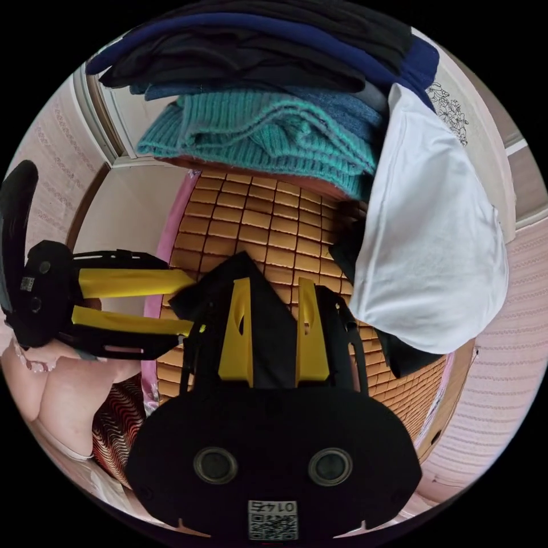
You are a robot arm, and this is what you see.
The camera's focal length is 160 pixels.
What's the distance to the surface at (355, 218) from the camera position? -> The camera sees the surface at (355, 218) at a depth of 9.2 inches.
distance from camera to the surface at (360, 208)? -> In camera coordinates, the surface at (360, 208) has a depth of 9.5 inches.
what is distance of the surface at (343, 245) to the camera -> Seen from the camera, the surface at (343, 245) lies at a depth of 8.6 inches.
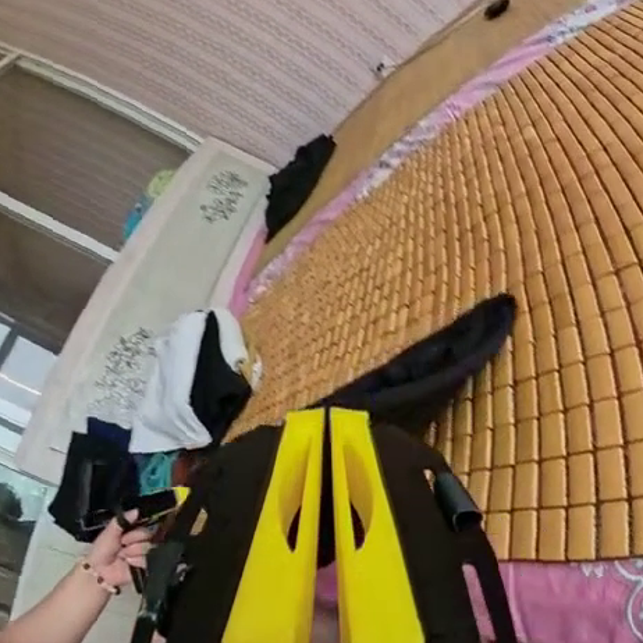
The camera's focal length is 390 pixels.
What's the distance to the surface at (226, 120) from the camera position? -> The camera sees the surface at (226, 120) at a depth of 91.3 inches.
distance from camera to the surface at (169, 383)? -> In camera coordinates, the surface at (169, 383) has a depth of 41.7 inches.
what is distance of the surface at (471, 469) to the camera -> Seen from the camera, the surface at (471, 469) lies at a depth of 14.6 inches.
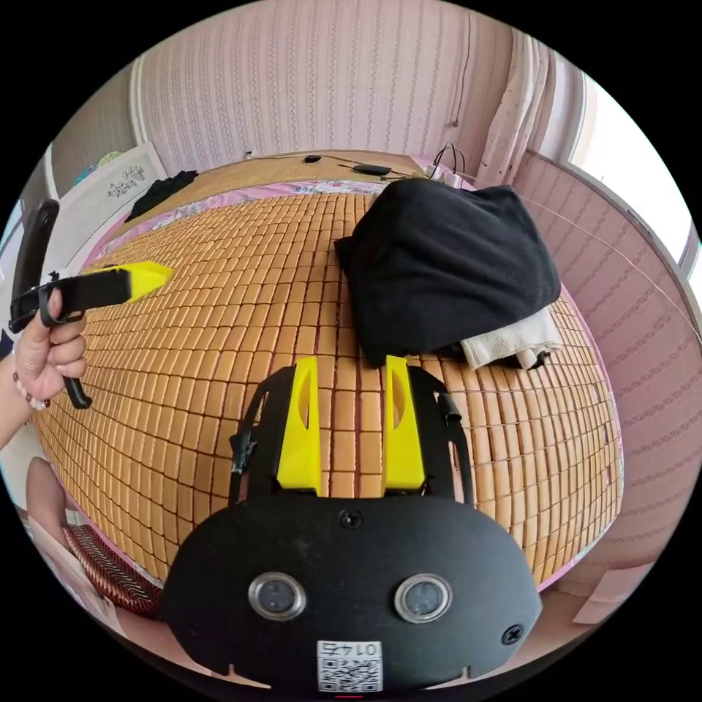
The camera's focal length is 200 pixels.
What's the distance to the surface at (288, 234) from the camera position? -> The camera sees the surface at (288, 234) at a depth of 16.7 inches.
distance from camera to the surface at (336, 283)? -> In camera coordinates, the surface at (336, 283) has a depth of 13.5 inches.
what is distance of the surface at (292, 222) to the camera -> Seen from the camera, the surface at (292, 222) lies at a depth of 17.9 inches.
